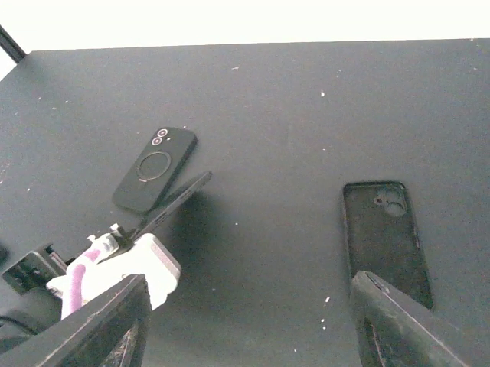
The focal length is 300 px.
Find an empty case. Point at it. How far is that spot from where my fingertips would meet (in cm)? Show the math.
Where the fingertips would meet: at (250, 288), depth ≈ 9.6 cm
Empty case: at (384, 237), depth ≈ 32.4 cm
Forward = object depth − fingertip depth = 32.4 − 9.6 = 22.8 cm
Right of the fingertips ≈ 15.3 cm
Down from the fingertips ≈ 2.4 cm
Straight-line distance = √(forward² + right² + down²) = √(22.8² + 15.3² + 2.4²) = 27.6 cm
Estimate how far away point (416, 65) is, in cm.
45.9
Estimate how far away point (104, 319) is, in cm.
6.8
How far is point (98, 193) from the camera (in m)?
0.456
